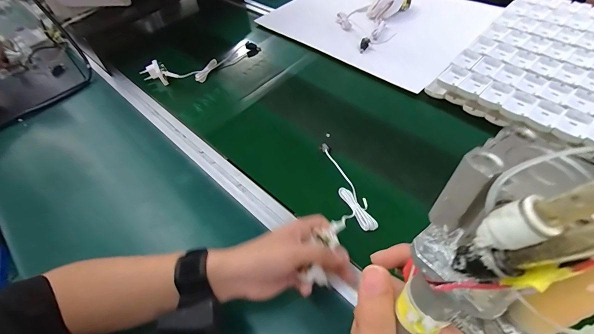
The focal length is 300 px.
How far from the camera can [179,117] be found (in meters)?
0.648

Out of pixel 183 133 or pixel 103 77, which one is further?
pixel 103 77

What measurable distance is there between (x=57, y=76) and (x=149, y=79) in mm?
269

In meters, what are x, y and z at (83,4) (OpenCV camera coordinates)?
(-0.524, -0.398, 0.738)

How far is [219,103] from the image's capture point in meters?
0.662

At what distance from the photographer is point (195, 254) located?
1.096ft

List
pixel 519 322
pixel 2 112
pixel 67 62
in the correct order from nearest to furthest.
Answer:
pixel 519 322
pixel 2 112
pixel 67 62

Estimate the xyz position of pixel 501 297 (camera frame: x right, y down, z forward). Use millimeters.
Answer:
(71, 45, 104)

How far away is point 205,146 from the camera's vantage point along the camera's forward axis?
22.55 inches

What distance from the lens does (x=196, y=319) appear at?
0.296 m

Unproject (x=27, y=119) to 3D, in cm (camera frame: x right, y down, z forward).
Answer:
(-63.4, -11.1, 70.8)

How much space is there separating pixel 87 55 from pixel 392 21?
31.45 inches

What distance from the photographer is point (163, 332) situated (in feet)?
0.981

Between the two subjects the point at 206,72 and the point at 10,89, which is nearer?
the point at 206,72

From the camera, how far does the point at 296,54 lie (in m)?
0.749

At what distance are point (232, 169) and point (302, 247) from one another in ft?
0.808

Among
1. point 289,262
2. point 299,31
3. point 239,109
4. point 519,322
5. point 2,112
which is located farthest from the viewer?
point 299,31

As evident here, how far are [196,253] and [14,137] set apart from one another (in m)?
0.645

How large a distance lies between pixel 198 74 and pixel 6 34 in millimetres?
719

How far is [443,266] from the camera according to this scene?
0.123 metres

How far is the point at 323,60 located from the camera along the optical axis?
701 millimetres

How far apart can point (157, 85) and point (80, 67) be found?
22.1 cm

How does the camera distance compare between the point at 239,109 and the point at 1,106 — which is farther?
the point at 1,106
